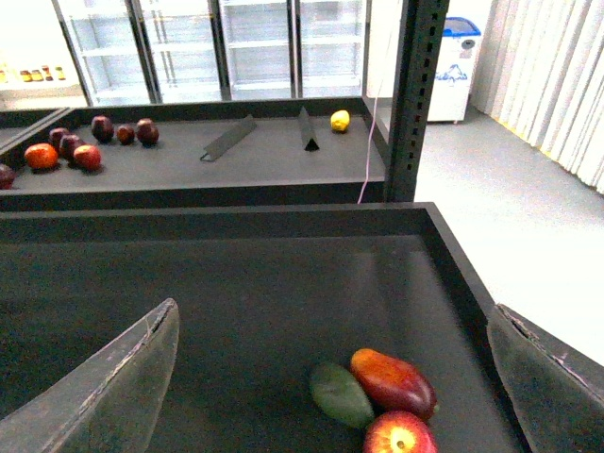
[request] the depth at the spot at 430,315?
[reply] 63.0 cm
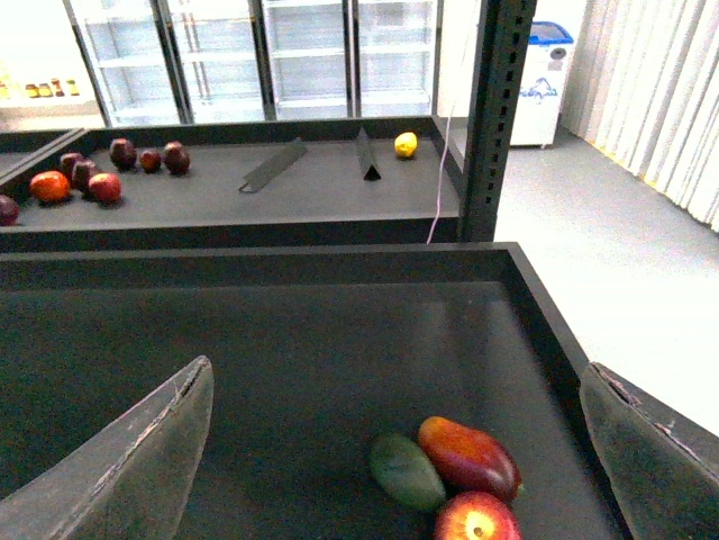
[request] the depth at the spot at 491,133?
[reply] 69.4 cm
